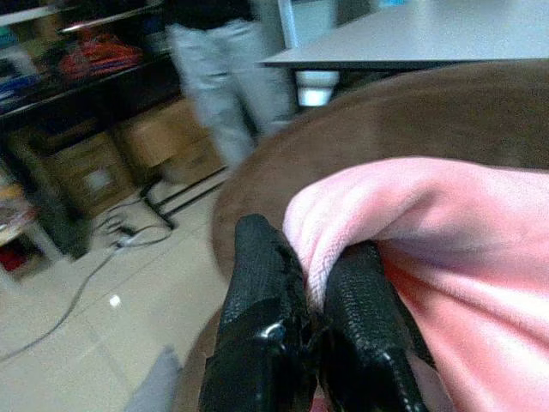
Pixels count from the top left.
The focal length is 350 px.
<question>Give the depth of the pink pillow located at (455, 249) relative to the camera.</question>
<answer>8.6 centimeters.</answer>
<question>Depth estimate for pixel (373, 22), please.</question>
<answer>99.0 centimeters.</answer>
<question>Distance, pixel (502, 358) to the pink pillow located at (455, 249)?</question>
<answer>2.6 centimeters.</answer>
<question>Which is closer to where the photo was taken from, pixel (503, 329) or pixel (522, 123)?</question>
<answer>Pixel (503, 329).</answer>
